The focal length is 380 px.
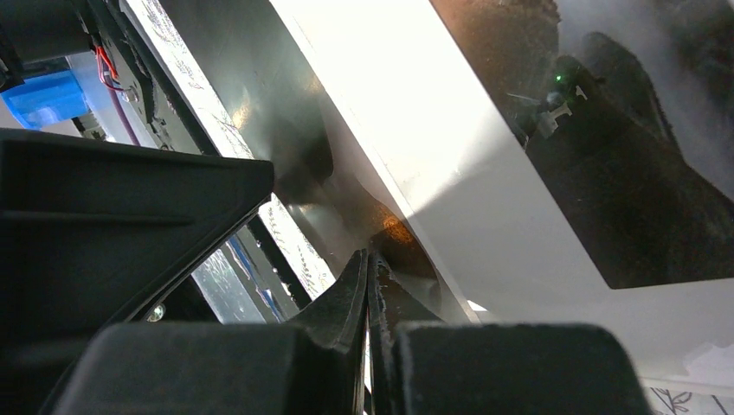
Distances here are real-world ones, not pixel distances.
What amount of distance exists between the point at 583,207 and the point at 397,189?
0.187 ft

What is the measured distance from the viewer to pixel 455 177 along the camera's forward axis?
100 millimetres

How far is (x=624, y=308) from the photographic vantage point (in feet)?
0.268

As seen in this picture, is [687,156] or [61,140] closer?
[687,156]

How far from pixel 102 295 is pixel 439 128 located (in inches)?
4.45

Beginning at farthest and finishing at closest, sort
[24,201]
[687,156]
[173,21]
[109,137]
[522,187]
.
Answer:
[109,137] > [173,21] > [24,201] > [522,187] > [687,156]

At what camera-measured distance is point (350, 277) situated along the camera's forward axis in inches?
4.31

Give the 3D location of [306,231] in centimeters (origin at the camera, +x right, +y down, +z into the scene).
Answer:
(-3.4, 1.0, 19.7)

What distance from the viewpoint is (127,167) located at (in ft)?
0.406

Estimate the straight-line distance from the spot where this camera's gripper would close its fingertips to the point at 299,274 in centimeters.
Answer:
10.5

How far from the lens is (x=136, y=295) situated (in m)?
0.116

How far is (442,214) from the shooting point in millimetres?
112

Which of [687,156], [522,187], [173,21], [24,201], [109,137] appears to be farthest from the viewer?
[109,137]

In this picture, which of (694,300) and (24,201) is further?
(24,201)

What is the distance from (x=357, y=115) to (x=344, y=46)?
21 millimetres

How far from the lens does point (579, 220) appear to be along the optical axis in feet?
0.261

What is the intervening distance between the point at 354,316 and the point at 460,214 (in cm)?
4.3

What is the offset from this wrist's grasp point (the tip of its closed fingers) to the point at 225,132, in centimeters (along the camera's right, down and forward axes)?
(-8.4, -6.5, 7.0)

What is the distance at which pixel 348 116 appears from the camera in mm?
123

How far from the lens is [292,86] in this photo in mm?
139

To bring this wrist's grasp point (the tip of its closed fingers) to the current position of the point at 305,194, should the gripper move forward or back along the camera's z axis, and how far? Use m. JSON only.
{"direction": "forward", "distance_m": 0.028}

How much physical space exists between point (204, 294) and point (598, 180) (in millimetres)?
749

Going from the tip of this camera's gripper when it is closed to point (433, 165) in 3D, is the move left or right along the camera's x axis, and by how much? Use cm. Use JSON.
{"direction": "right", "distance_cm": 1.8}

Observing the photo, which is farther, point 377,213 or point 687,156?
point 377,213

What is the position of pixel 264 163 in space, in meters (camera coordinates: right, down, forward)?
(-0.041, -0.019, 0.146)

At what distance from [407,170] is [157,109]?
0.284 metres

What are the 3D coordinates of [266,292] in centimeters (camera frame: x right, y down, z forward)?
(-9.1, 7.0, 32.5)
